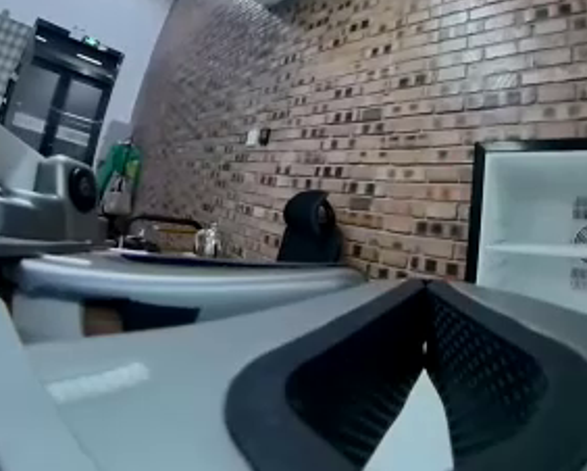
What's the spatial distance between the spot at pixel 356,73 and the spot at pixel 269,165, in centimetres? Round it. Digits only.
69
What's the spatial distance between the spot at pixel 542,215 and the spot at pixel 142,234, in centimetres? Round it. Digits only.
215
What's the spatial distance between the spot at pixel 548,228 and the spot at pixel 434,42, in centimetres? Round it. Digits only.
81
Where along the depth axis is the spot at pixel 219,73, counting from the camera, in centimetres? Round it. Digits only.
252
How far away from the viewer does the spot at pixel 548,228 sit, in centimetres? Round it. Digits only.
50
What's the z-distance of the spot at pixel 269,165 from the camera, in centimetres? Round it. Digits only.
171
